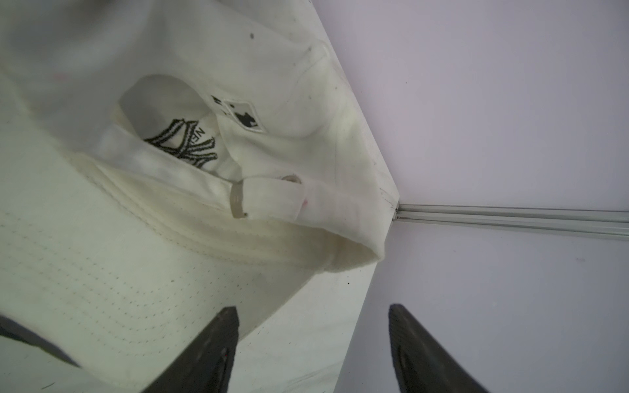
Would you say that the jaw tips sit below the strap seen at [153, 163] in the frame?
Yes.

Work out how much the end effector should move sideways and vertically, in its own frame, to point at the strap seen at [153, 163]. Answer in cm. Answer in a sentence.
Move the gripper 7.7 cm left and 5.2 cm up.

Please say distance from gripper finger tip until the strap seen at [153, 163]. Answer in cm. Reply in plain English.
Distance from the fingertips to the strap seen at [153, 163]: 10.0 cm.

